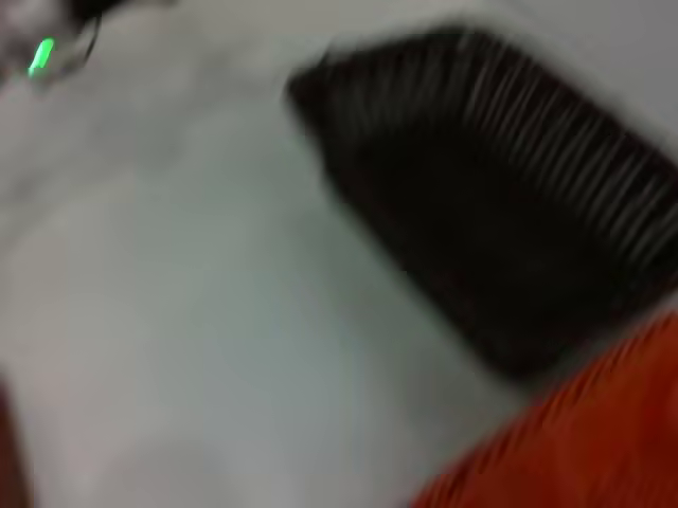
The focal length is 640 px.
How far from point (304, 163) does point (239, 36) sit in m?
0.218

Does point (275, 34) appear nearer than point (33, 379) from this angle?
No

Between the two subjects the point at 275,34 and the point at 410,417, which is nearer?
the point at 410,417

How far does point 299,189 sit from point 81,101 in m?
0.253

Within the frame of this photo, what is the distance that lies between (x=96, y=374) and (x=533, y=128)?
1.333ft

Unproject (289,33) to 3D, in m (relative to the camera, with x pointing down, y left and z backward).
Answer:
(-0.253, 0.064, -0.732)

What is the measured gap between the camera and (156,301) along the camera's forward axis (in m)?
0.491

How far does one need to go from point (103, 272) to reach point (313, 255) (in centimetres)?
16.5

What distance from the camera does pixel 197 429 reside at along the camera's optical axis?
0.428m

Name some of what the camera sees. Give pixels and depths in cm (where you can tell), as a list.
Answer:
- orange basket [593,434]
- brown basket [498,221]: 55.4 cm

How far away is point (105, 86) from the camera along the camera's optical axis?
2.166ft

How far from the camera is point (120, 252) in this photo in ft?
1.704

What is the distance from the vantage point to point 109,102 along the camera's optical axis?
0.644 metres

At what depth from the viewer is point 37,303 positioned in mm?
489

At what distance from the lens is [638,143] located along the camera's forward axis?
19.59 inches

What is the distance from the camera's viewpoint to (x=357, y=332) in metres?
0.475

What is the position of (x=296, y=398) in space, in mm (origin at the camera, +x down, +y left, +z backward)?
(99, 35, -442)
